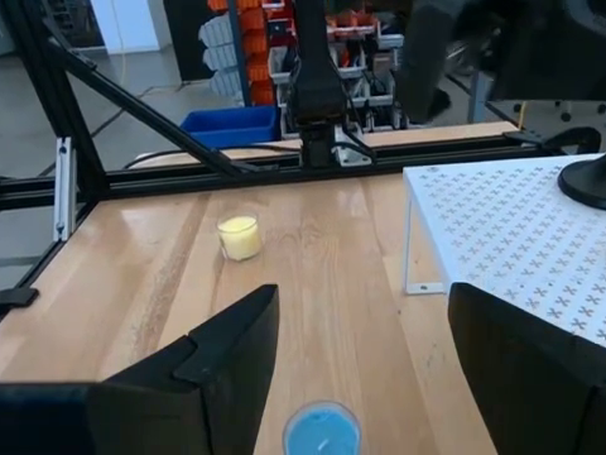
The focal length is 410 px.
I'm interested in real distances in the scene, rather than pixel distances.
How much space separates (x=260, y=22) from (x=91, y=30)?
3385mm

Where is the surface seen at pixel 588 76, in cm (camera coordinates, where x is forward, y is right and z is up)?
(17.7, 12.9, 6.8)

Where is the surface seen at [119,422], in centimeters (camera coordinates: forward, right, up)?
(4.0, -1.7, -1.9)

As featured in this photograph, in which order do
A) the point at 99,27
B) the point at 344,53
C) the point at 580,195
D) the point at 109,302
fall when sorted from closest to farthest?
the point at 580,195
the point at 109,302
the point at 344,53
the point at 99,27

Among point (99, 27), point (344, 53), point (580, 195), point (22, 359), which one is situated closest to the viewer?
point (580, 195)

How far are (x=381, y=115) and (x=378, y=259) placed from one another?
6.711ft

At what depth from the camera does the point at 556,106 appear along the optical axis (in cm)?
335.6

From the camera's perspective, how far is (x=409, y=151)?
0.674 m

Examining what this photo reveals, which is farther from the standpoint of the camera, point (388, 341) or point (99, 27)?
point (99, 27)

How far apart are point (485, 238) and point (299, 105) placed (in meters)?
0.389

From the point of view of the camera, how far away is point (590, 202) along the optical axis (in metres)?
0.276

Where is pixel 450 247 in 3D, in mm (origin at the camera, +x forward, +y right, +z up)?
(256, 94, -13)

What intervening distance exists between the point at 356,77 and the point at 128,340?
2.117 m

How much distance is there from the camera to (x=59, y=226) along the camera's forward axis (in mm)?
601

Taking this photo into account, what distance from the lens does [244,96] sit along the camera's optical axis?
2888 mm

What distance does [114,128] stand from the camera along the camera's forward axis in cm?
343.9

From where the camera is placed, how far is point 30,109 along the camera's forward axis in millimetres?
3827

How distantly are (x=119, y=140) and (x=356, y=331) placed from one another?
320.2 cm

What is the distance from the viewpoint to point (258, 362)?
8.5cm

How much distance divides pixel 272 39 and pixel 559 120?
7.647 ft

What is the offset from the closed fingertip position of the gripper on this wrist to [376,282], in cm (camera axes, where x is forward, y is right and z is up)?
(33.4, 6.5, -4.1)

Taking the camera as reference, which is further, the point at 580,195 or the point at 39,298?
the point at 39,298

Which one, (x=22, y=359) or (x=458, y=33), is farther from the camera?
(x=22, y=359)

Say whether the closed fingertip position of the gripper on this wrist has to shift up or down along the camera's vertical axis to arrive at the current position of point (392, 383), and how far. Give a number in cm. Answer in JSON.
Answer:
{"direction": "down", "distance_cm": 11.0}

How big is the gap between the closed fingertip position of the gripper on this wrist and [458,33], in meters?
0.114

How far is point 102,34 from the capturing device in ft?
15.486

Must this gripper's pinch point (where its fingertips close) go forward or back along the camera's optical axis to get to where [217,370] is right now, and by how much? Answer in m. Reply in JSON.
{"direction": "back", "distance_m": 0.045}
